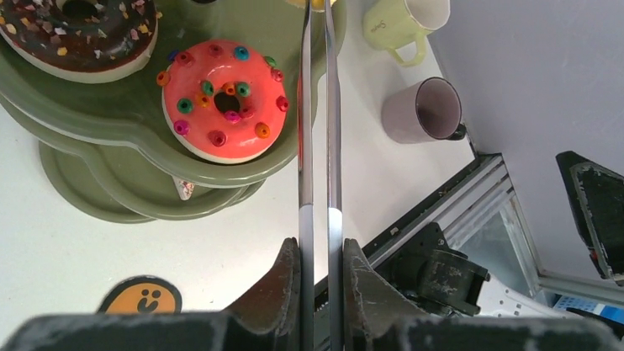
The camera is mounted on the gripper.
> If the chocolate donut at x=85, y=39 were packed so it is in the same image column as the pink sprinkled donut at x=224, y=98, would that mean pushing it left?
no
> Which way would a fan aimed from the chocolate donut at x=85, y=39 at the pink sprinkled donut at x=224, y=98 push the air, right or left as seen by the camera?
right
